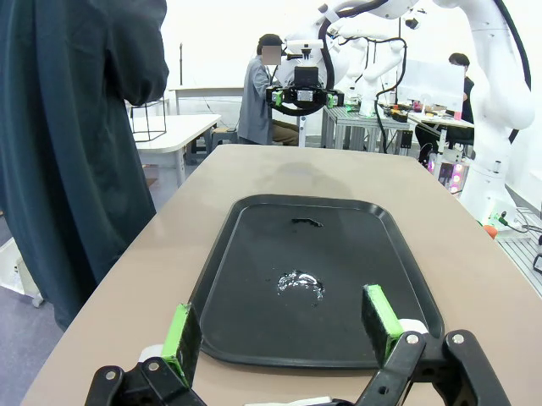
Is the tray @ (315,280) nearer to the point the photo was taken from than point (445,123)? Answer yes or no.
yes
I need to know which of point (305,373) and point (90,157) is farther from the camera.
point (90,157)
Distance of point (263,228) from the lens, in mm? Just the number.
465
Which is farther away in this picture, point (41,83) or point (182,77)?
point (182,77)
If I'm looking through this camera, how far away is point (455,313), in mm? Just the number.
298
